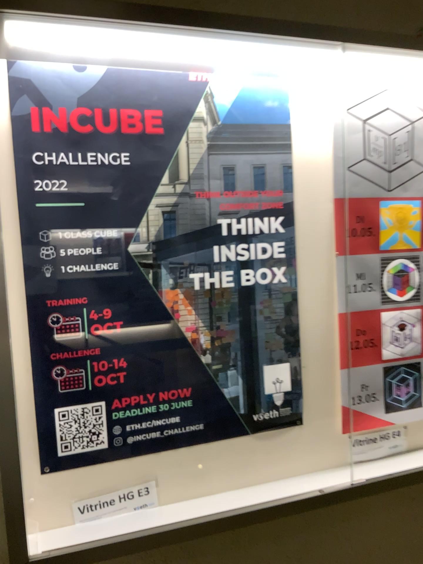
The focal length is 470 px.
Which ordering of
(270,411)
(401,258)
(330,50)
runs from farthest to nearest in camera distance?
(401,258) → (270,411) → (330,50)

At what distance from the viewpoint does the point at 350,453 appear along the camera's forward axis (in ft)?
5.50

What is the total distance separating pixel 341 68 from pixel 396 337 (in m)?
0.93

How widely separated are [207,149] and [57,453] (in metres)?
1.00

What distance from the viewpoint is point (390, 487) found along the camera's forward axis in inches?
68.5

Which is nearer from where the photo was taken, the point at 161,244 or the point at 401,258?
the point at 161,244

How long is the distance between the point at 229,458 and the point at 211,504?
6.0 inches

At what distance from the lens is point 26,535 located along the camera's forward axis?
129cm

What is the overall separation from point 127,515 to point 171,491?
5.9 inches

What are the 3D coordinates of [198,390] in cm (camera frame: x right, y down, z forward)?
(-4, 36, 148)

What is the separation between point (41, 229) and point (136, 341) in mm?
420

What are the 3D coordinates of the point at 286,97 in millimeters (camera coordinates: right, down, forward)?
(244, -575, 1521)

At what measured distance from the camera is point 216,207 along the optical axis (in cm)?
146

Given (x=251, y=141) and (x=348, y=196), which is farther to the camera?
(x=348, y=196)

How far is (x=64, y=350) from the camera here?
1.34 m

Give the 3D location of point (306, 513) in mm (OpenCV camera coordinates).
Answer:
(338, 838, 1669)

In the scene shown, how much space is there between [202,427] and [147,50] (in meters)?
1.12

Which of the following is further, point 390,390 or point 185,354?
point 390,390

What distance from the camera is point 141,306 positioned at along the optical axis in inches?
55.6

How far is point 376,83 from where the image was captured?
60.1 inches

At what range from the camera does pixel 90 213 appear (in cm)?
135

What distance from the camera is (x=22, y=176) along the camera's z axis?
4.23 ft

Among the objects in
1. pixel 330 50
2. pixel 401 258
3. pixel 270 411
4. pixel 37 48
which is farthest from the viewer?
pixel 401 258
